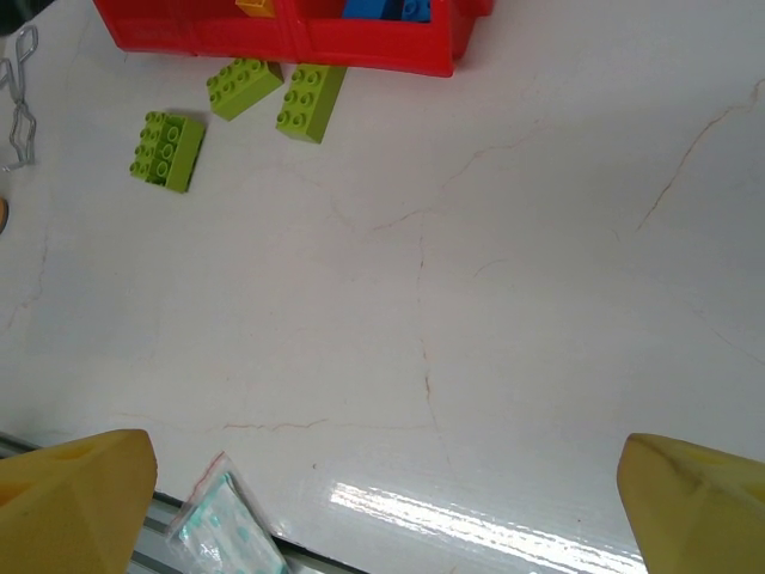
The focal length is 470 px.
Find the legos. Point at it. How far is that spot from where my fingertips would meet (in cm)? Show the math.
Where the fingertips would meet: at (387, 455), depth ~ 9.4 cm
Legos: at (244, 87), depth ~ 37.3 cm
Ahead = object depth - fingertip depth = 37.3 - 9.4 = 27.9 cm
Right of the fingertips ~ -11.0 cm
Down from the fingertips ~ -19.3 cm
Total distance = sqrt(ahead**2 + right**2 + down**2) = sqrt(27.9**2 + (-11.0)**2 + (-19.3)**2) = 35.7 cm
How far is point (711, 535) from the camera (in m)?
0.069
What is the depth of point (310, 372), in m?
0.330
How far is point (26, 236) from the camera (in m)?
0.551
